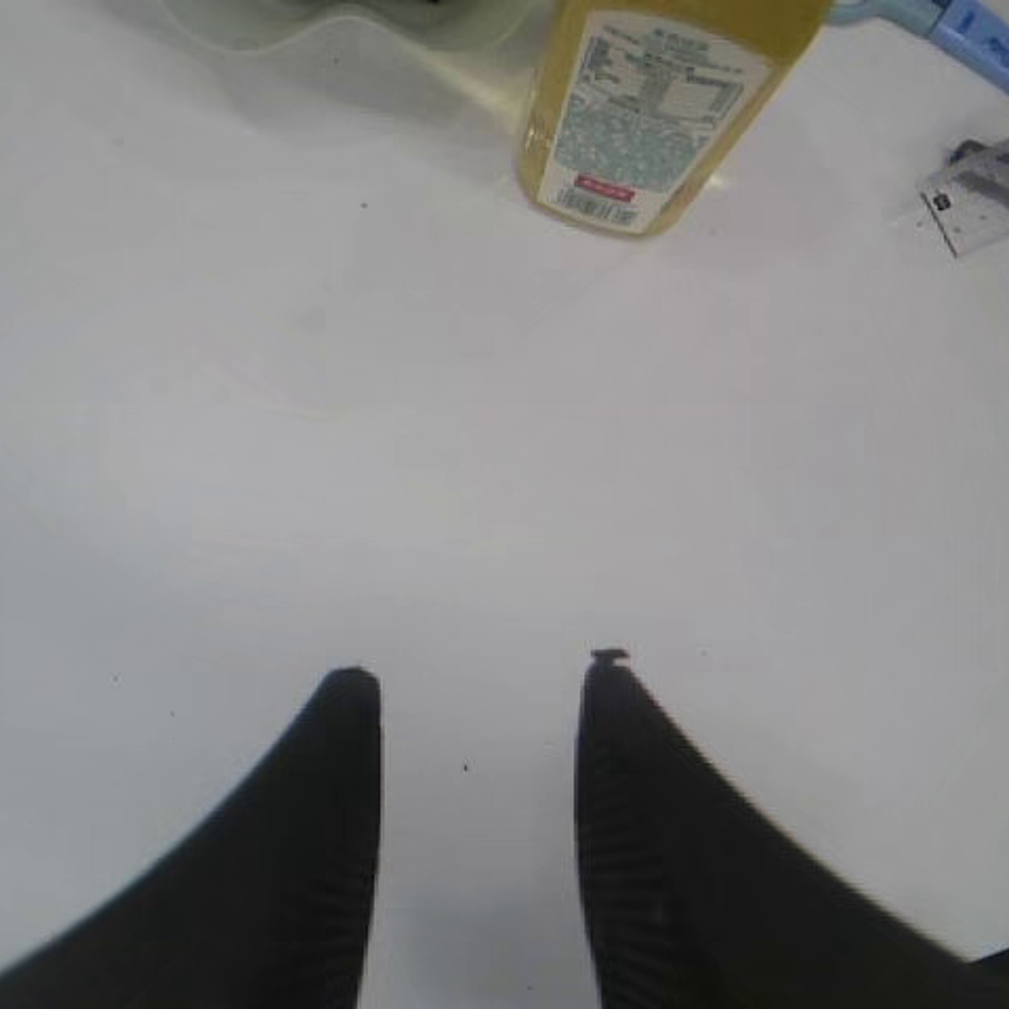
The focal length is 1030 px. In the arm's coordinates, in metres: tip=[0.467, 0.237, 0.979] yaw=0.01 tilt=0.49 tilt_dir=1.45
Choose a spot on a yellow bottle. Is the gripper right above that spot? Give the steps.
Yellow bottle: at (650, 85)
Going straight down, the gripper lands at: (425, 646)
Gap right in the picture ≈ 0.050 m
Gap up in the picture ≈ 0.141 m
Picture right, in the arm's axes = (cos(yaw), sin(yaw)) = (cos(0.01), sin(0.01)) = (1.000, 0.010)
Picture up, in the arm's axes = (-sin(yaw), cos(yaw)) = (-0.010, 1.000)
Move = gap right · picture right + gap up · picture up = 0.050 · (1.000, 0.010) + 0.141 · (-0.010, 1.000) = (0.049, 0.141) m
New position = tip + move = (0.467, 0.237) + (0.049, 0.141) = (0.516, 0.378) m
Distance to move = √(0.049² + 0.141²) = 0.149 m
Lined up (within 0.02 m)? 0.149 ≥ 0.02, so no
